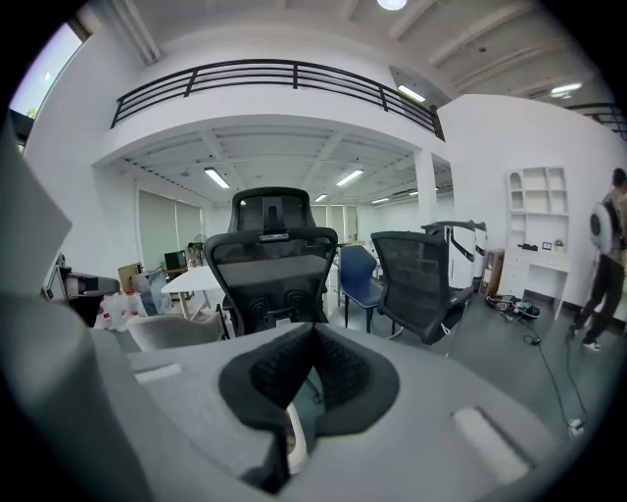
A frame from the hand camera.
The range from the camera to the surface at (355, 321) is 1.6 meters.
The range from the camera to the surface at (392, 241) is 0.8 meters.
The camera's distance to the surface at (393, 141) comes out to 1.9 meters.
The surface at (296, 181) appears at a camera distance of 4.2 meters.
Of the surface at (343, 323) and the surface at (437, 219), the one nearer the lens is the surface at (343, 323).
